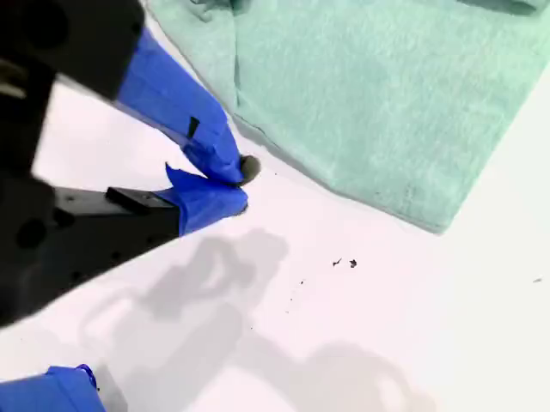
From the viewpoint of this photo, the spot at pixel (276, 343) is 165 mm away.
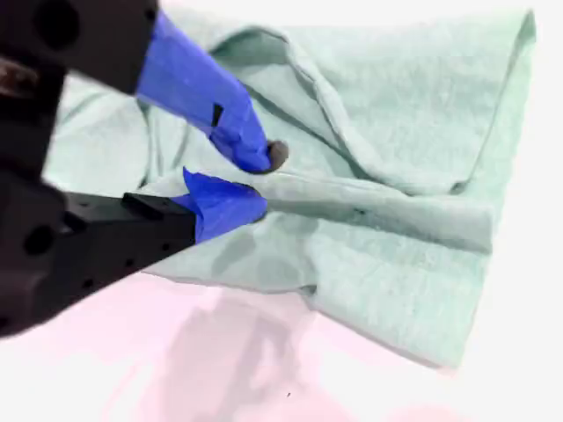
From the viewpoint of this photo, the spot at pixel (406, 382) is 137 mm away.
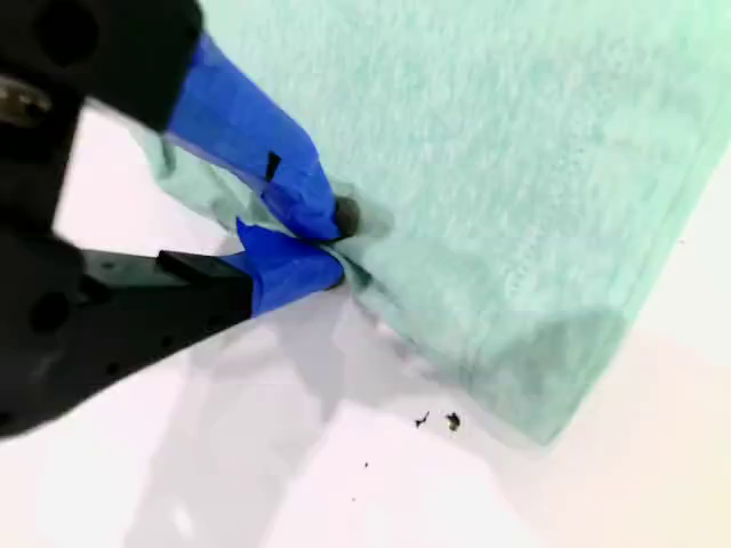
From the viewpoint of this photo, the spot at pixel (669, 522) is 96 mm away.
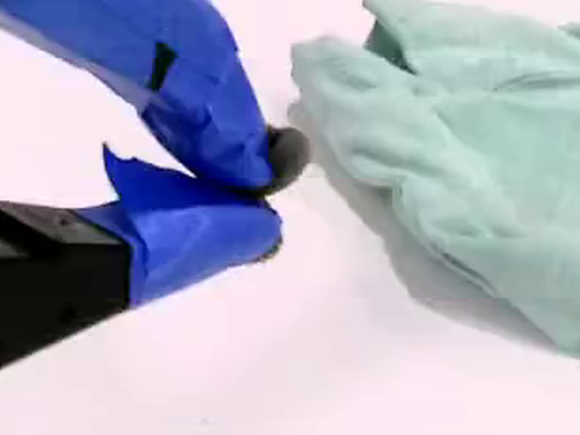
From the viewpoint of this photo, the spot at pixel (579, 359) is 192 mm away.
